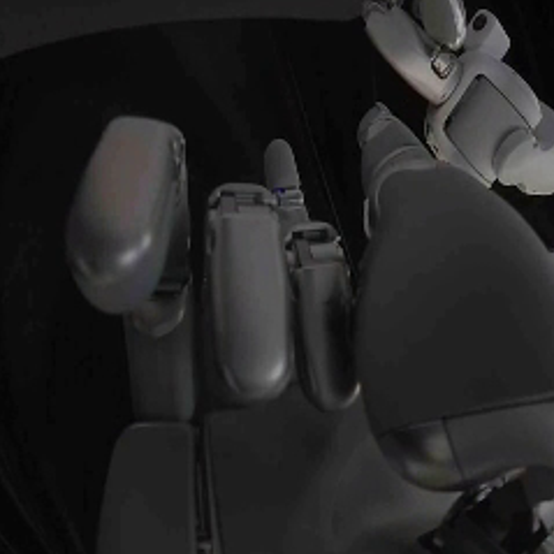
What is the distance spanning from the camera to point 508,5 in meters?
0.841

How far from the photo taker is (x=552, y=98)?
2.986 ft

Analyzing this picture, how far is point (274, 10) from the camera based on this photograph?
1.487 ft

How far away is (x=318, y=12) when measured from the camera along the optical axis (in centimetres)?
55.7

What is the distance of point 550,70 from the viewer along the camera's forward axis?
2.856 feet

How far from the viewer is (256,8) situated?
408 mm
